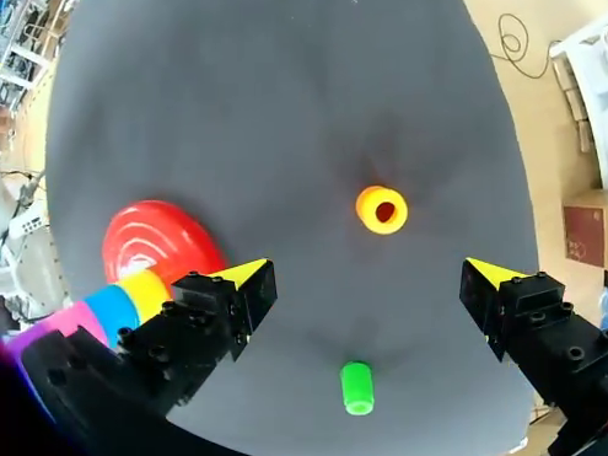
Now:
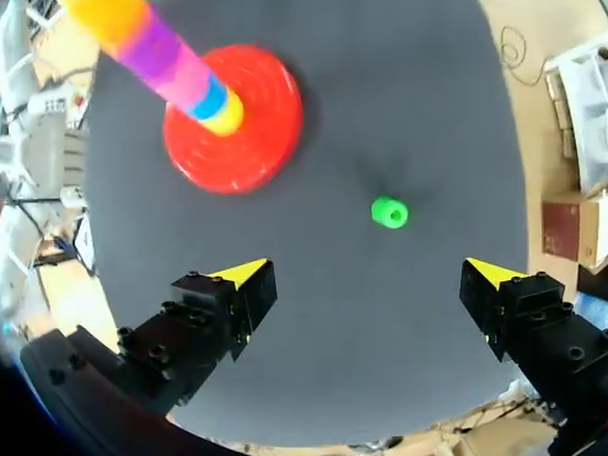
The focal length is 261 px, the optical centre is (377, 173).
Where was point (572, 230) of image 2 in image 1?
[597, 236]
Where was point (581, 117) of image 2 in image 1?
[596, 106]
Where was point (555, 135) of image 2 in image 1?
[570, 130]
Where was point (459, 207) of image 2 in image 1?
[449, 356]
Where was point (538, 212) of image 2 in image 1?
[558, 217]
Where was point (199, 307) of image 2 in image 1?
on the gripper
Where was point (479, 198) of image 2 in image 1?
[475, 341]
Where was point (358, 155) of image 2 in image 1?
[308, 330]
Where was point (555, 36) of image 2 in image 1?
[556, 16]
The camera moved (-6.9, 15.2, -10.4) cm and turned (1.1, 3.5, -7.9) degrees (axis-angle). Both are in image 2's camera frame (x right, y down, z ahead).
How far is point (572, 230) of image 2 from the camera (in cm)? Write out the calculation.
Same point in image 1: (597, 236)
Lens distortion: too large to triangulate
Depth by eye: about 101.0 cm
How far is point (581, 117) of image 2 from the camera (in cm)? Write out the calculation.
Same point in image 1: (596, 106)
Lens distortion: too large to triangulate
Depth by eye: about 116.1 cm
